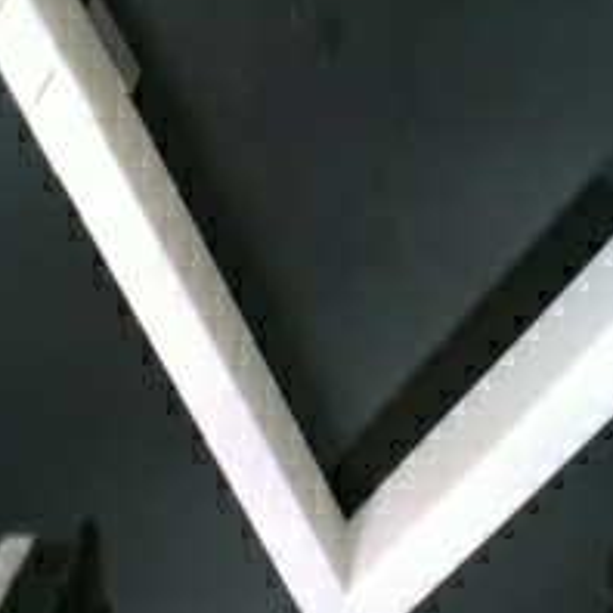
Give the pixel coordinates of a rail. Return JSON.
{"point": [295, 465]}

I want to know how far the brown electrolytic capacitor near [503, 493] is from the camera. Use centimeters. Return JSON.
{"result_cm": null}

